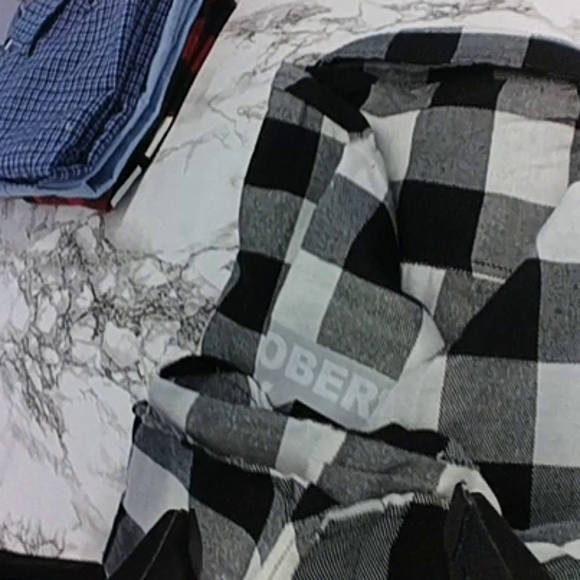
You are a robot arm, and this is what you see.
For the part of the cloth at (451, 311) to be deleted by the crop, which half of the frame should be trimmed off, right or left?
right
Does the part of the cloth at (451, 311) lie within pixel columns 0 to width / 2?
no
